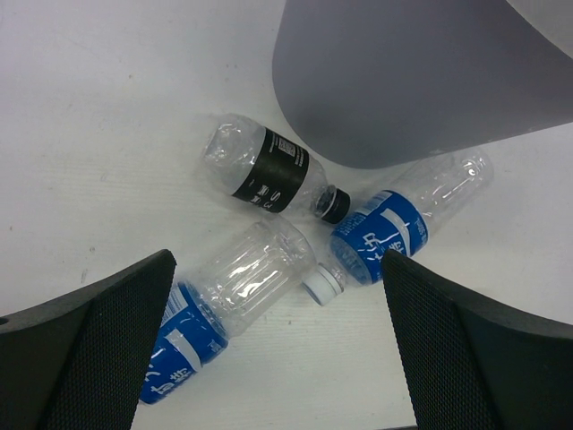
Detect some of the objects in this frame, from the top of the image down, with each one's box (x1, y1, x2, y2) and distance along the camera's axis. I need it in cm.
clear bottle black label: [233, 129, 310, 213]; 27.0 cm
clear bottle blue label: [332, 191, 428, 283]; 29.5 cm
clear bottle blue label: [140, 282, 228, 404]; 24.2 cm

